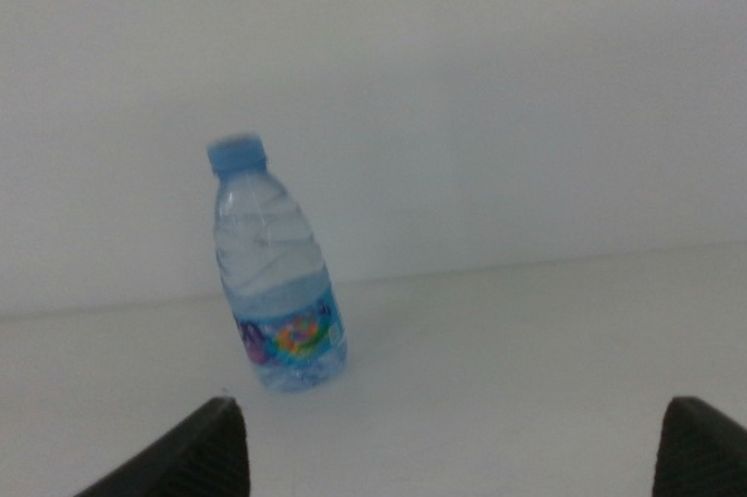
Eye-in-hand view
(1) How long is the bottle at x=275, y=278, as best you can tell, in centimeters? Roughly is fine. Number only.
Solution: 17
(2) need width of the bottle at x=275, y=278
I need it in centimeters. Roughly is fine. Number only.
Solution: 6
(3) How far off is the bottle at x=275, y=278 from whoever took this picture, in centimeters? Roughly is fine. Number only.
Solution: 42
